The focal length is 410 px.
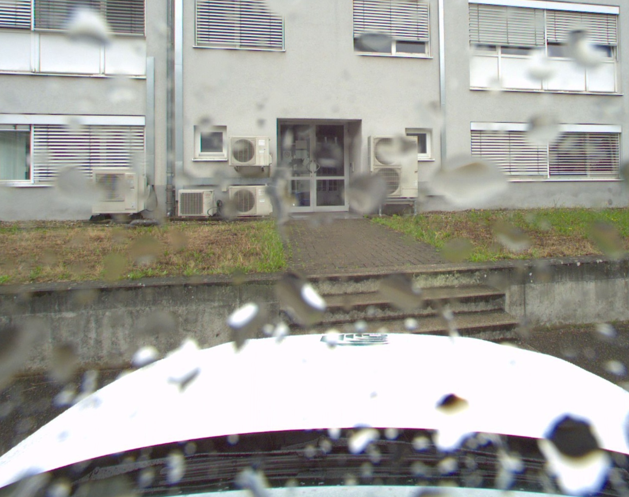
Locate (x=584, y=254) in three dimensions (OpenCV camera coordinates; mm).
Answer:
(2896, 73, 4257)

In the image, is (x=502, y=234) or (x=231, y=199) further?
(x=231, y=199)

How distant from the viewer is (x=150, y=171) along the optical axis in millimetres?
8676

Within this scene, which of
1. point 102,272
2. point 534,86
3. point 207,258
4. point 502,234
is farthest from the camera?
point 534,86

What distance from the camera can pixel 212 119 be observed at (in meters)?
8.67

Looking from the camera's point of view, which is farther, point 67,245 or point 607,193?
point 607,193

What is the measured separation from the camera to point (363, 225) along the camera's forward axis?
7.36 metres

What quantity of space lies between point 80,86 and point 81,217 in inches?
103

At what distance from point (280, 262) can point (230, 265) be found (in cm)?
48

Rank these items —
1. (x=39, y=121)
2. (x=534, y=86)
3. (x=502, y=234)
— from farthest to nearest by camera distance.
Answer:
(x=534, y=86) > (x=39, y=121) > (x=502, y=234)

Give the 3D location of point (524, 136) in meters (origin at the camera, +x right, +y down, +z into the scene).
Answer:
(5.24, -2.70, 9.55)

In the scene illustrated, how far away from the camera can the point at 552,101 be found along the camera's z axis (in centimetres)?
938

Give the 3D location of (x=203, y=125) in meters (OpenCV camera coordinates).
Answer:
(-2.36, -2.60, 8.73)

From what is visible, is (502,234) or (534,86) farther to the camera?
(534,86)

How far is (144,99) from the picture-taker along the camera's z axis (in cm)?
847

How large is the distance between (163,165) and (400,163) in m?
5.01

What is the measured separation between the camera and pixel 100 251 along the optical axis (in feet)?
16.6

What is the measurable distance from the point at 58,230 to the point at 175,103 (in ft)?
10.5

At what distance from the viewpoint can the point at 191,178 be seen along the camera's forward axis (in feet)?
28.8

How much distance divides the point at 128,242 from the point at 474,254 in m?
4.54

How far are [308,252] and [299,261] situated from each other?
0.46 metres

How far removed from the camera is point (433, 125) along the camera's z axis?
917 cm

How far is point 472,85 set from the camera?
9.27 m
